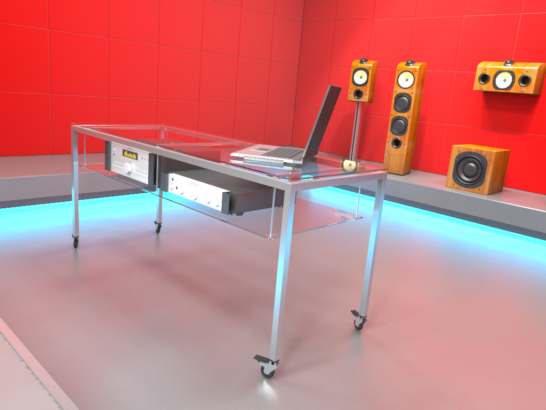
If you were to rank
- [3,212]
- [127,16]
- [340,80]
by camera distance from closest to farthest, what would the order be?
[3,212] < [127,16] < [340,80]

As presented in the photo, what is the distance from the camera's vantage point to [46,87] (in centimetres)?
383

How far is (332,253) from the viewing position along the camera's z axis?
2892 millimetres

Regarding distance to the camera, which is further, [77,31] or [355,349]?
[77,31]

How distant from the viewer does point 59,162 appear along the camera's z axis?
3698 millimetres

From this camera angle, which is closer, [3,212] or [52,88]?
[3,212]

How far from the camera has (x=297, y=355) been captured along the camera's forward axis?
5.75 feet

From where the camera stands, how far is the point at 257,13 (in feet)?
17.1

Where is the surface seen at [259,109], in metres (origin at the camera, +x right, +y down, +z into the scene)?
(-0.16, -1.12, 5.56)

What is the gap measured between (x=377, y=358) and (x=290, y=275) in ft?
2.63

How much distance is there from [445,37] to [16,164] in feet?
12.9

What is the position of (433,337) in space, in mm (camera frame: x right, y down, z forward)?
(668, 552, 1970)

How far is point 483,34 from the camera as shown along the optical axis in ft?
14.1

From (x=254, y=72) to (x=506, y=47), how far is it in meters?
2.57

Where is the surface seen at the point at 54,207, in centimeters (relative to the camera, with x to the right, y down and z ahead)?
(-155, 2, 334)

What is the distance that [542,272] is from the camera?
2.88 metres

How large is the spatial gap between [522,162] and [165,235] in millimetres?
3202

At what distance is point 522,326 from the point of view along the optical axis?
214 centimetres

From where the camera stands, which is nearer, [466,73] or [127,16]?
[127,16]

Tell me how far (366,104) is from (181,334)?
4.04 m

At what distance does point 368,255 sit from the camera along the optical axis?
188cm

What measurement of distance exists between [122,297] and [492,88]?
354 cm

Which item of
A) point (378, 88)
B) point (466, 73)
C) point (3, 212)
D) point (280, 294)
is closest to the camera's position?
point (280, 294)
